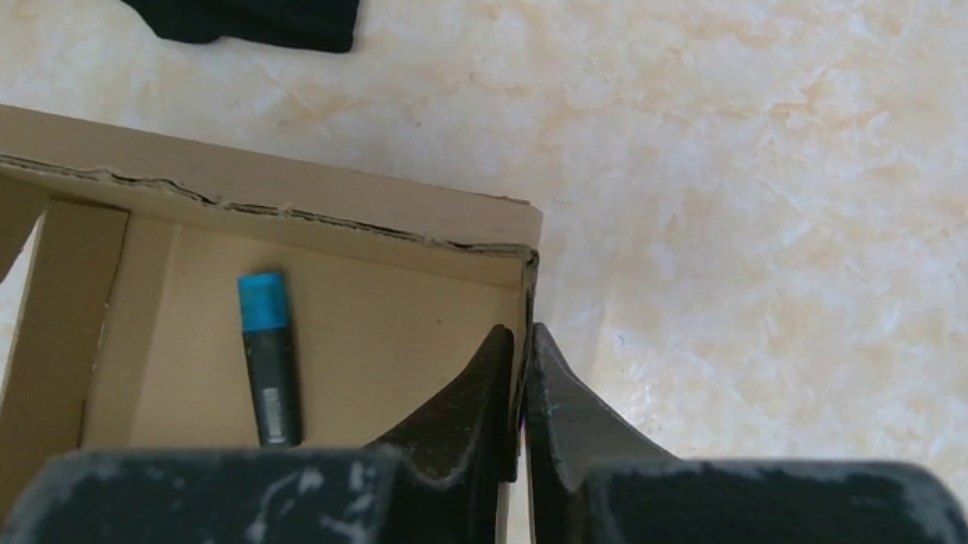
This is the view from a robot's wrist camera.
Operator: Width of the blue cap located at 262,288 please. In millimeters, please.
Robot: 26 mm
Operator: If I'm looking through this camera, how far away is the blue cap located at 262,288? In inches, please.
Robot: 13.7 in
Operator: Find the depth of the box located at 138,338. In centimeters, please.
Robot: 36.3 cm
